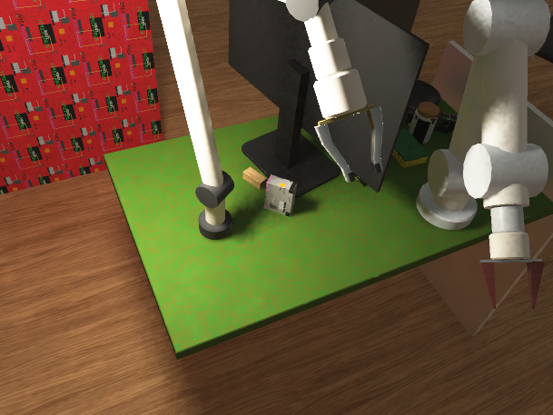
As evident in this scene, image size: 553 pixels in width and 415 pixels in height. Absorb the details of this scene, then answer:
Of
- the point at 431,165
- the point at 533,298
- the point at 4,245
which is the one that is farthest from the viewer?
the point at 4,245

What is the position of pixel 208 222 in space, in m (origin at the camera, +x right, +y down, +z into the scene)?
(-0.144, 0.031, 1.071)

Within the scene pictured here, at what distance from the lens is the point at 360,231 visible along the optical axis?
1.141 m

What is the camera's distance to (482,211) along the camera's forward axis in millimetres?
1216

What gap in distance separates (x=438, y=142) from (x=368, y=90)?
0.517m

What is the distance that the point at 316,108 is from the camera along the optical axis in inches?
42.98

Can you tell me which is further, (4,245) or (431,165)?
(4,245)

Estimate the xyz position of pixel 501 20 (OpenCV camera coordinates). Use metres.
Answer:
(0.401, -0.333, 0.892)

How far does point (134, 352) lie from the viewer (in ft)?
5.378

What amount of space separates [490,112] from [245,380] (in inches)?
43.60

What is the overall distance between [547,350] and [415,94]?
1034mm

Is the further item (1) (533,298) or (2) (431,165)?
(2) (431,165)

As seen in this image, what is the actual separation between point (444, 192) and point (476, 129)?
0.147m

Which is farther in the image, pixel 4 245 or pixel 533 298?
pixel 4 245

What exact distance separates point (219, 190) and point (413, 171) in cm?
55.6

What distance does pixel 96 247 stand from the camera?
6.242 feet

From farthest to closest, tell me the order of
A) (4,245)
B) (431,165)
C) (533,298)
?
(4,245), (431,165), (533,298)

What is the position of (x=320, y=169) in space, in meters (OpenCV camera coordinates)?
(0.108, -0.095, 1.251)

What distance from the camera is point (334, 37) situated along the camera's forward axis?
734 mm

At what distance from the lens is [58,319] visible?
5.565 ft

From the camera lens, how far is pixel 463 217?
1.148 metres

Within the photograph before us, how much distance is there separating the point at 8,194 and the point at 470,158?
1.794 m

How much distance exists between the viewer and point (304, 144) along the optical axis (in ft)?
4.292
